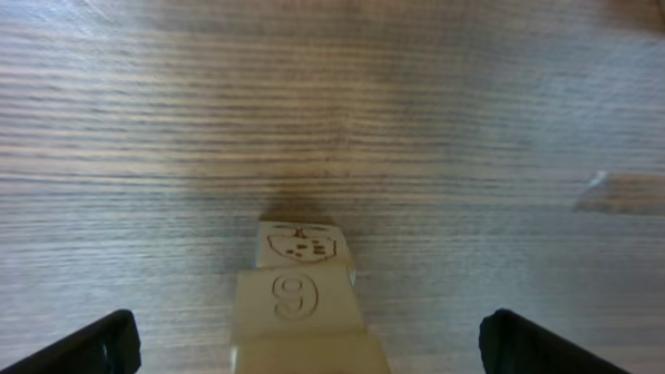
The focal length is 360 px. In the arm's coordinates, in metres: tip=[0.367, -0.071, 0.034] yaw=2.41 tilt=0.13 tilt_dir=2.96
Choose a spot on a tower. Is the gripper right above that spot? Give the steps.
Tower: pixel (299, 303)
Spot straight below the gripper: (300, 244)
Error right in the picture ≈ -0.003 m
Error up in the picture ≈ 0.009 m, ignoring height (the point only appears below the landing spot because of the viewpoint)
Picture right, in the arm's axes = (cos(yaw), sin(yaw)) = (cos(2.41), sin(2.41)) = (-0.744, 0.668)
Picture up, in the arm's axes = (-sin(yaw), cos(yaw)) = (-0.668, -0.744)
Move = error right × picture right + error up × picture up = -0.003 × (-0.744, 0.668) + 0.009 × (-0.668, -0.744) = (-0.004, -0.009) m
Goal = tip + move = (0.367, -0.071) + (-0.004, -0.009) = (0.363, -0.080) m
Distance to move = √((-0.004)² + (-0.009)²) = 0.010 m
Lined up (within 0.02 m)? 0.010 < 0.02, so yes
